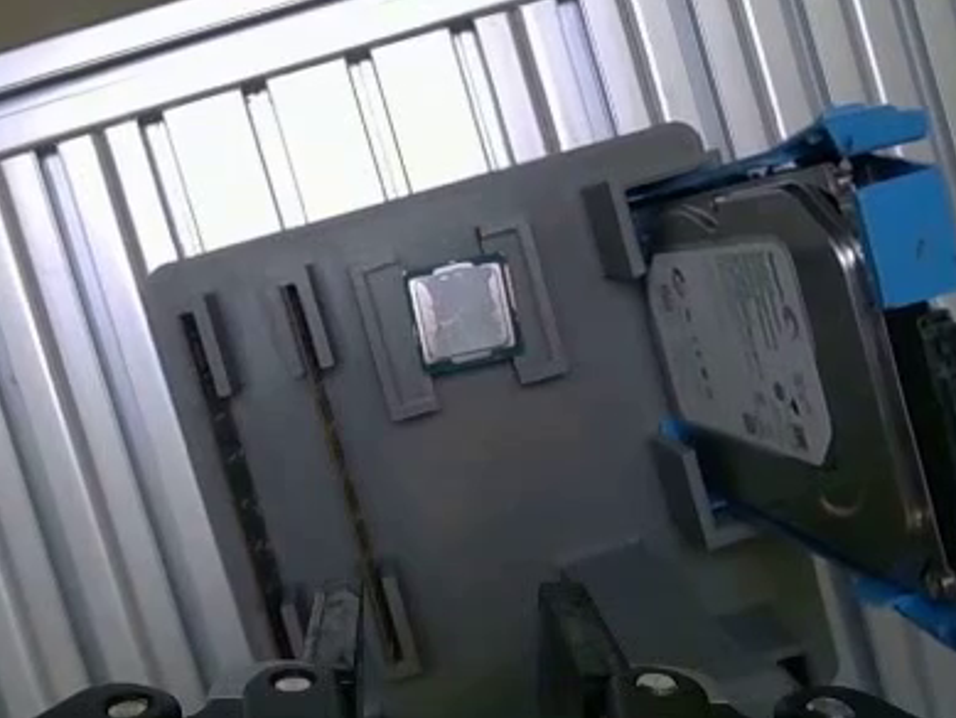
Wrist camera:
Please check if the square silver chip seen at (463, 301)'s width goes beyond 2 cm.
yes
